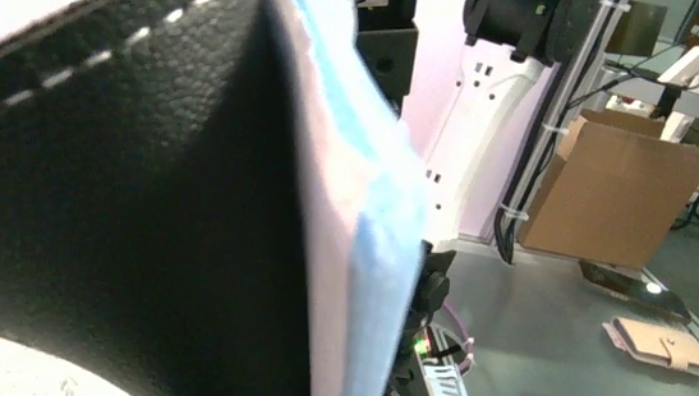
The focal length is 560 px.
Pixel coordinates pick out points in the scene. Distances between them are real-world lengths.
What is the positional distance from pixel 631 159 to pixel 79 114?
0.99 meters

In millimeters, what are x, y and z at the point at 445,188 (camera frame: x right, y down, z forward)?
(88, -8, 533)

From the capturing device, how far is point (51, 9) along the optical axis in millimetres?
722

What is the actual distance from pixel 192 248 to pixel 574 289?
3.011 ft

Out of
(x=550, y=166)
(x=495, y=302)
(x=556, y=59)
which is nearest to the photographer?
(x=556, y=59)

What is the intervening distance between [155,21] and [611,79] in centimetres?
89.2

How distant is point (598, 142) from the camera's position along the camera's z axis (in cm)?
89.6

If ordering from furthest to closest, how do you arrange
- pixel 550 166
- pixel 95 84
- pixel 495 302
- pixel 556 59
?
1. pixel 550 166
2. pixel 495 302
3. pixel 556 59
4. pixel 95 84

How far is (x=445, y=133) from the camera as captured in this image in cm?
52.9

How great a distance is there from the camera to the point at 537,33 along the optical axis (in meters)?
0.48

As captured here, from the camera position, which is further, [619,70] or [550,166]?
[550,166]

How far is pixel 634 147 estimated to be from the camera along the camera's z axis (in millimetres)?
910

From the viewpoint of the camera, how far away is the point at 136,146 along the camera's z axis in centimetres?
4.7

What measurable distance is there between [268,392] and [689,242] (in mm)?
4186

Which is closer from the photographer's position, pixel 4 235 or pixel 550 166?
pixel 4 235

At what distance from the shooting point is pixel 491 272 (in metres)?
0.87

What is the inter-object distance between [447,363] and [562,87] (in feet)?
1.46

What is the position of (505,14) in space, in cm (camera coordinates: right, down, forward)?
(12.8, -15.3, 48.6)

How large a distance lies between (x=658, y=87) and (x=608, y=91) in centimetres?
6.3

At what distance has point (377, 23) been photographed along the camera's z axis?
0.20 meters

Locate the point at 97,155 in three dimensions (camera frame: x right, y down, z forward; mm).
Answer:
(-22, -4, 46)

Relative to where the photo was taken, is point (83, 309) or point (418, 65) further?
point (418, 65)

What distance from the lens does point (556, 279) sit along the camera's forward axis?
90.8cm
